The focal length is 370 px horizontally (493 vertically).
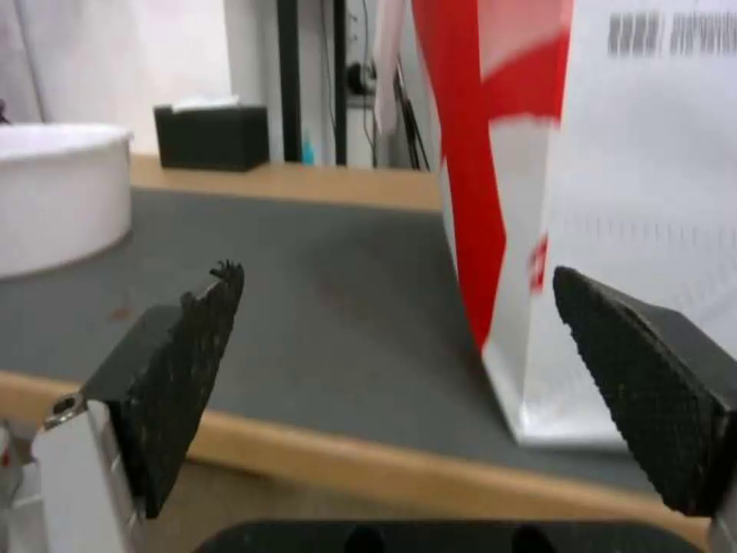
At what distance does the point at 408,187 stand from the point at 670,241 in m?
0.52

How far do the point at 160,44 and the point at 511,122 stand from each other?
37.42 inches

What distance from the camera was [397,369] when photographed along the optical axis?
0.951ft

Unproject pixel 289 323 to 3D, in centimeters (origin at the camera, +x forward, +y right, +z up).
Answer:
(33.1, -7.3, -3.1)

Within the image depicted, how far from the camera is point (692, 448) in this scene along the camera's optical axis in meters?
0.07

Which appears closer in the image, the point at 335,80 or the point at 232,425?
the point at 232,425

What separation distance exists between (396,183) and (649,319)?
63.8cm

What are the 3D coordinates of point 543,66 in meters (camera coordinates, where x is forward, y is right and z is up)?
(0.180, 0.084, 0.078)

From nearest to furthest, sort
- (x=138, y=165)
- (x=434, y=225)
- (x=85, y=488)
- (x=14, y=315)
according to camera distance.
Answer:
(x=85, y=488), (x=14, y=315), (x=434, y=225), (x=138, y=165)

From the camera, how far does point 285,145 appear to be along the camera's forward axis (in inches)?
40.84

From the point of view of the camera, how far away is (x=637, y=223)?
0.628 ft

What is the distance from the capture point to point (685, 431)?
2.99 inches

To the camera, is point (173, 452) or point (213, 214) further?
point (213, 214)

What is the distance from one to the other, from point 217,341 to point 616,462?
0.796 feet

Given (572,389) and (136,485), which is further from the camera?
(572,389)

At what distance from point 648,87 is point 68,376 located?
1.286ft

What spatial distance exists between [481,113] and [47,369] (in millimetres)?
341

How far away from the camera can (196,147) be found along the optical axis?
2.607 ft

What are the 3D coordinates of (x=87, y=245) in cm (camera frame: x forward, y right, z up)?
(41.2, -31.9, 2.7)

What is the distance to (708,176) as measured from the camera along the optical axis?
182mm

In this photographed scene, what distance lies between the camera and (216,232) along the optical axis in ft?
1.63

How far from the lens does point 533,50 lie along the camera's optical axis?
0.18 metres

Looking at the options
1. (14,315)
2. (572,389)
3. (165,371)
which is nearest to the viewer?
(165,371)
